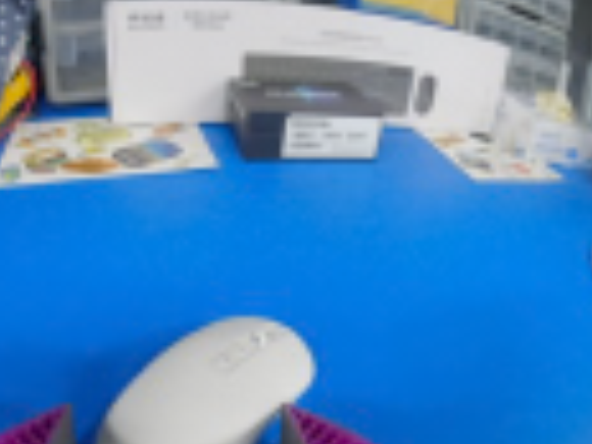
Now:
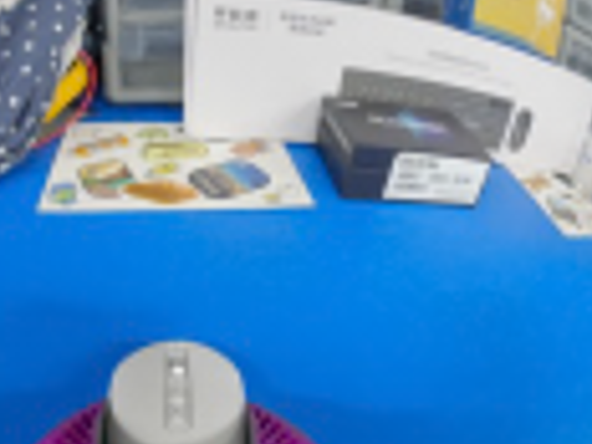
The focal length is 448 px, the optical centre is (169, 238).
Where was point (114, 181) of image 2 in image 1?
[52, 161]
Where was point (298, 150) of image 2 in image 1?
[210, 128]
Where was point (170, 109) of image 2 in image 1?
[101, 106]
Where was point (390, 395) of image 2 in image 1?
[276, 295]
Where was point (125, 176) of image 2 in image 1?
[60, 157]
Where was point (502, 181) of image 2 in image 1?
[409, 140]
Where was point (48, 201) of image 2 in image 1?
out of view
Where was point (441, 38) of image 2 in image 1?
[332, 18]
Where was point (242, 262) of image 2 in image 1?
[152, 210]
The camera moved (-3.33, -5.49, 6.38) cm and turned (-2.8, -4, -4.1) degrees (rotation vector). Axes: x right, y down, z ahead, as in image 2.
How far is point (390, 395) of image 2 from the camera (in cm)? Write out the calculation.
In image 1: (276, 295)
Lens distortion: too large to triangulate
Depth ≈ 20.4 cm
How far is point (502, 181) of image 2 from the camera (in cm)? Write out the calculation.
In image 1: (409, 140)
Lens distortion: too large to triangulate
Depth ≈ 37.6 cm
